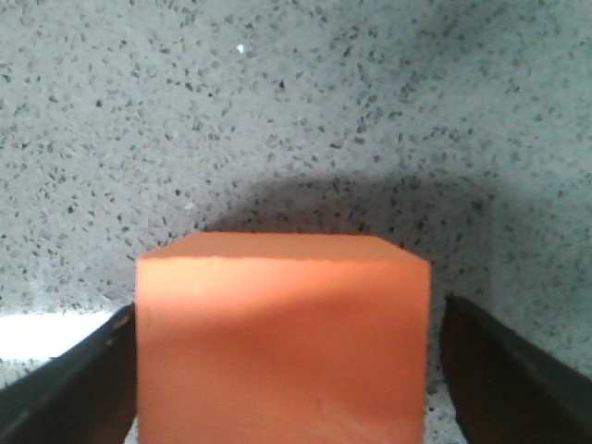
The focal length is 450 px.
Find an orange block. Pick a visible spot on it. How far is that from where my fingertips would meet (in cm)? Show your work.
Where the fingertips would meet: pixel (304, 336), depth ≈ 11.7 cm
Orange block: pixel (278, 338), depth ≈ 9.2 cm
Forward = object depth - fingertip depth = 9.2 - 11.7 = -2.5 cm
Right of the fingertips ≈ -0.6 cm
Down from the fingertips ≈ -0.6 cm
Straight-line distance = sqrt(forward^2 + right^2 + down^2) = sqrt((-2.5)^2 + (-0.6)^2 + (-0.6)^2) = 2.6 cm
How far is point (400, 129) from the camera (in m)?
0.153
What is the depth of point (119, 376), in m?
0.097
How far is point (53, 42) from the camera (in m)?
0.151
